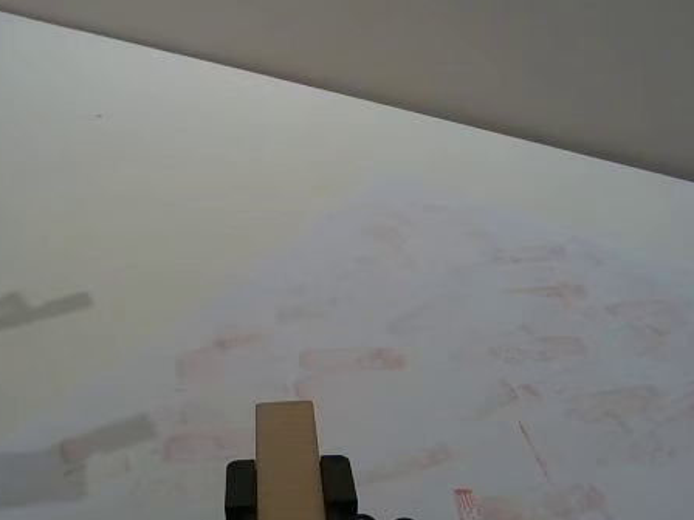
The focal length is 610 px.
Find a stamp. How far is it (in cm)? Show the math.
Pixel: (288, 485)
Endpoints: (255, 499), (323, 496)
Size in the image = √((323 - 255)² + (499 - 496)²) = 68 px
True size ≈ 1.8 cm
Distance from the camera = focal length × true size / size in the image = 610 × 1.8 / 68 = 16.1 cm
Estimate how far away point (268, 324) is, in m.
0.266
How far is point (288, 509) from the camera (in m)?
0.162
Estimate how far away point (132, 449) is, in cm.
21.6
